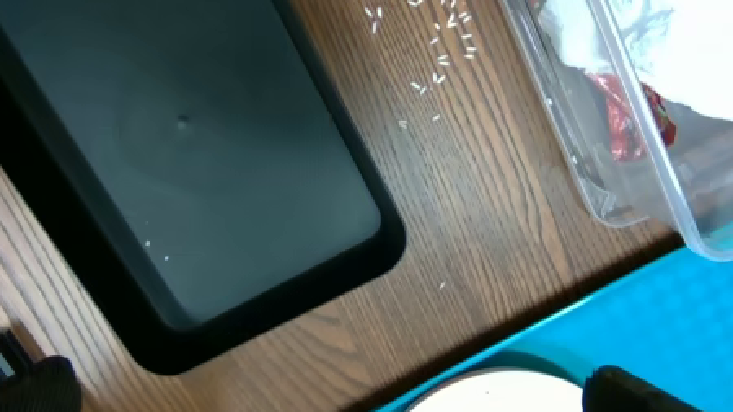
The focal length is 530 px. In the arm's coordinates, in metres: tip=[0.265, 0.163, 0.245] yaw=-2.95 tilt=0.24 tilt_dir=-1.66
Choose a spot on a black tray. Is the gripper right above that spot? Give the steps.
Black tray: at (199, 184)
Going straight down, the gripper lands at: (307, 167)
Offset right in the picture ~ -0.069 m
Offset up in the picture ~ -0.012 m
Picture right, in the arm's axes = (cos(yaw), sin(yaw)) = (cos(-2.95), sin(-2.95)) = (-0.982, -0.190)
Picture up, in the arm's axes = (-sin(yaw), cos(yaw)) = (0.190, -0.982)
Move = offset right * picture right + offset up * picture up = -0.069 * (-0.982, -0.190) + (-0.012) * (0.190, -0.982) = (0.065, 0.025) m
Target = tip + move = (0.265, 0.163) + (0.065, 0.025) = (0.330, 0.188) m
Distance to move = sqrt(0.065**2 + 0.025**2) = 0.070 m
Lined up (within 0.02 m)? 0.070 >= 0.02, so no
